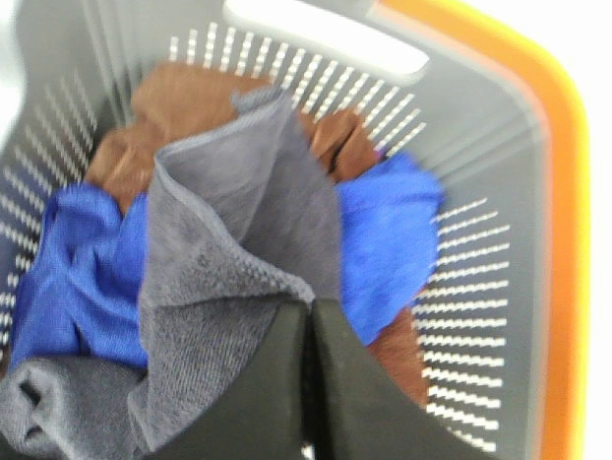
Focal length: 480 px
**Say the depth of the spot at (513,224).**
Roughly 270 mm.

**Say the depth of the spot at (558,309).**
231 mm.

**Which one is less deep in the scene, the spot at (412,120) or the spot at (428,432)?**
Pretty sure it's the spot at (428,432).

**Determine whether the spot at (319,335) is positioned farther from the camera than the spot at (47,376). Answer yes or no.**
no

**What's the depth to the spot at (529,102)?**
257 mm from the camera.

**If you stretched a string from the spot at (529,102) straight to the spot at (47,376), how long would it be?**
284 mm

